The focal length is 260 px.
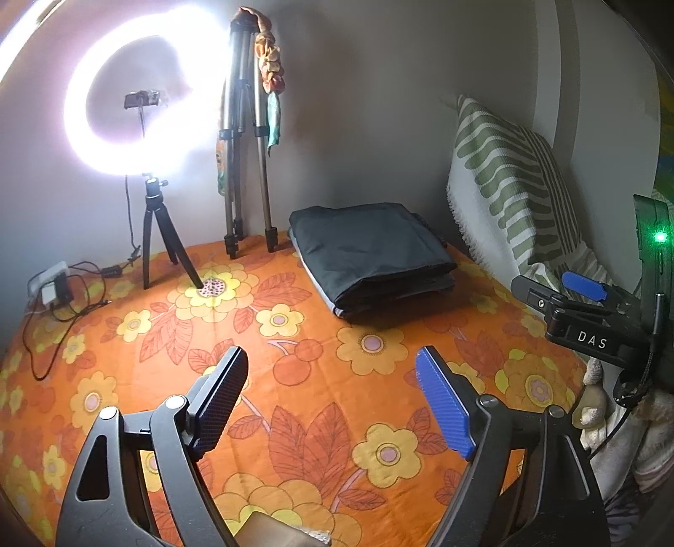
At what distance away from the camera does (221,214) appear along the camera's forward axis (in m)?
0.542

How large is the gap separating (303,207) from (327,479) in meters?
0.563

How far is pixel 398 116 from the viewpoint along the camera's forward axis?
552 mm

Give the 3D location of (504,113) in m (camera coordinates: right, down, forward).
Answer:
(0.623, -0.600, 0.637)

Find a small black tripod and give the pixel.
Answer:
(139, 97)

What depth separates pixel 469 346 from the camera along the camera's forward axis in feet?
1.173

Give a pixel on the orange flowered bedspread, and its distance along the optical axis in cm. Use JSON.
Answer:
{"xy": [295, 379], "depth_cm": 30.2}

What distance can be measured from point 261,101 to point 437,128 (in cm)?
49.7

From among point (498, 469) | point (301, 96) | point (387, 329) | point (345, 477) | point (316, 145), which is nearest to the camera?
point (498, 469)

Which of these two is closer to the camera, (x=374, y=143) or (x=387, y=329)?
(x=387, y=329)

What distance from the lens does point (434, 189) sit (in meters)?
0.725

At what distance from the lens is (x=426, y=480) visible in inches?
7.79

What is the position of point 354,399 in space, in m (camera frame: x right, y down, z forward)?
(0.025, 0.143, 0.283)

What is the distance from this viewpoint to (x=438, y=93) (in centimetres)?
53.8

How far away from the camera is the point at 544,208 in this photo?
1.888 feet

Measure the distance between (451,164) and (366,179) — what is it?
266 millimetres

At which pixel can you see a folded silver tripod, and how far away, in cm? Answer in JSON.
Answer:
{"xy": [262, 161], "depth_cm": 43.6}

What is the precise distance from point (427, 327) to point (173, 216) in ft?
1.852

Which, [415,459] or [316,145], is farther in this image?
[316,145]

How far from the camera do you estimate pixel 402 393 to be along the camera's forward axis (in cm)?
29.2
